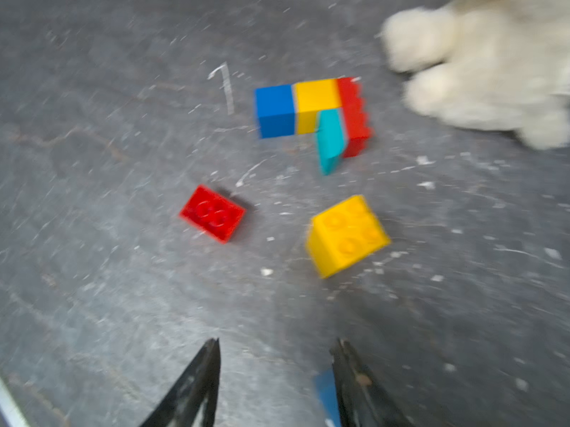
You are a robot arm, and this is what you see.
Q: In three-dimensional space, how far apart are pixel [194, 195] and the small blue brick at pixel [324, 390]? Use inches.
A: 7.0 inches or so.
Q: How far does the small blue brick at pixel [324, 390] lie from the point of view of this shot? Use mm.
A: About 180 millimetres from the camera.
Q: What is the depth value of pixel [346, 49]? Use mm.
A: Approximately 279 millimetres.
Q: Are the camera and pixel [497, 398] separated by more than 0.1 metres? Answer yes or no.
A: Yes.
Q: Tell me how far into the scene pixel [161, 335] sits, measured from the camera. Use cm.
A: Estimated at 19.4 centimetres.
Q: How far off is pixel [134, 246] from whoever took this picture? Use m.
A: Looks like 0.216 metres.
